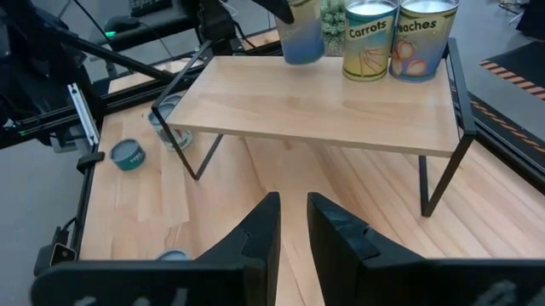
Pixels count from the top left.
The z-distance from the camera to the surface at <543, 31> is 77.1 in.
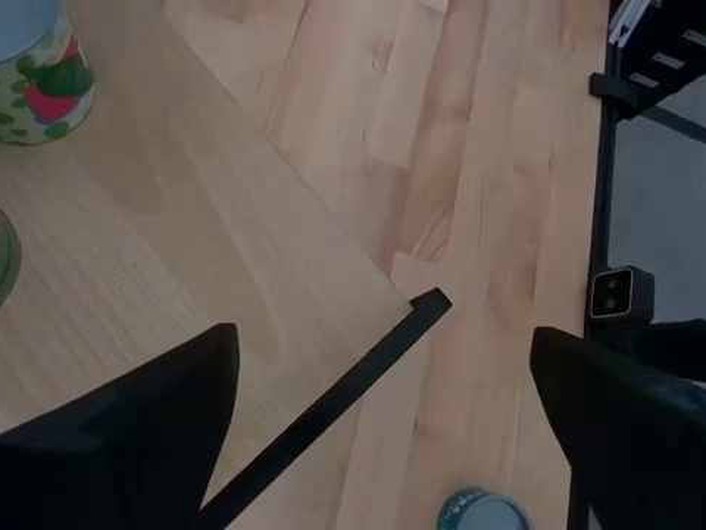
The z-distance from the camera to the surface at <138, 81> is 9.3 in.
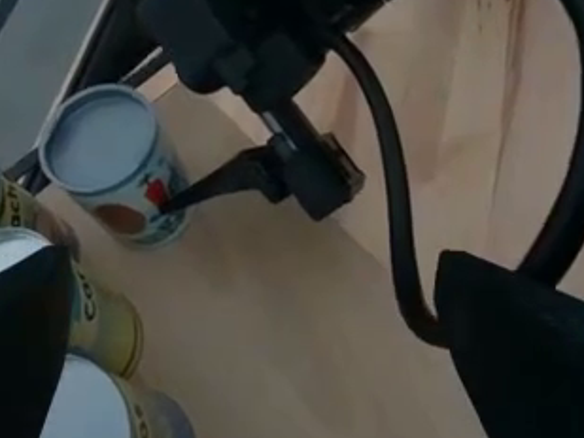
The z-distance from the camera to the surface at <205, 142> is 15.3 in.
